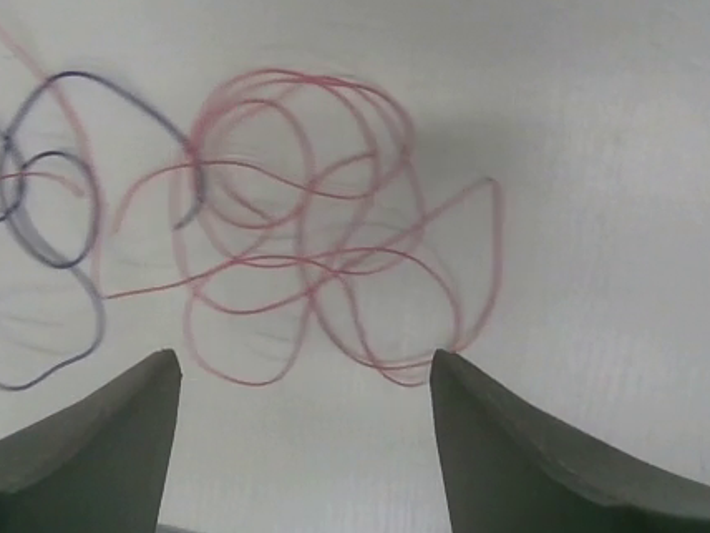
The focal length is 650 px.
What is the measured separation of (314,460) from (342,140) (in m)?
0.146

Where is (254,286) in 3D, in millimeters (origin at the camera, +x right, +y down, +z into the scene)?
(-44, 8, 281)

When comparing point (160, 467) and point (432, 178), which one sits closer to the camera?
point (160, 467)

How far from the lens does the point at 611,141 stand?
241 millimetres

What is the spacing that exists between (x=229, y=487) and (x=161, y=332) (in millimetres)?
84

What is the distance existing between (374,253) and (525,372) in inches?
3.07

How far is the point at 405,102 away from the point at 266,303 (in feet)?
0.335

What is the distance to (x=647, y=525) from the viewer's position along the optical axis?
5.6 centimetres

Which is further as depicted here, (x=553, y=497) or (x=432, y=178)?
(x=432, y=178)

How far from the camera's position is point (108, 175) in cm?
28.3

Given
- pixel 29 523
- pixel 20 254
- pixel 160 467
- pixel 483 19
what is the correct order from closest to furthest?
pixel 29 523, pixel 160 467, pixel 483 19, pixel 20 254

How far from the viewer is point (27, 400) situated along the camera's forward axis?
1.056 feet

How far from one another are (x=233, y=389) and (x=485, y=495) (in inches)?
8.16

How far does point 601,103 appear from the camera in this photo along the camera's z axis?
239 mm

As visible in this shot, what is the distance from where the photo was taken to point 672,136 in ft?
0.780

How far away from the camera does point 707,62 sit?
0.231 metres

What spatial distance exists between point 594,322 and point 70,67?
242 millimetres

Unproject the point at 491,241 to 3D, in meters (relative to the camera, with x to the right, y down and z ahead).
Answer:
(0.053, -0.010, 0.256)

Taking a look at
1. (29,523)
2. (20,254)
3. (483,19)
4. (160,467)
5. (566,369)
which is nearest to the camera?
(29,523)

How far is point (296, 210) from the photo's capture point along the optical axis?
0.882 ft

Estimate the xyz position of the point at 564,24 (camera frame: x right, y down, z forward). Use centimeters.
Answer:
(7.3, -8.5, 23.6)

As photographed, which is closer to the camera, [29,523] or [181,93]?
[29,523]

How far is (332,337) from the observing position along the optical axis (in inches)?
11.02
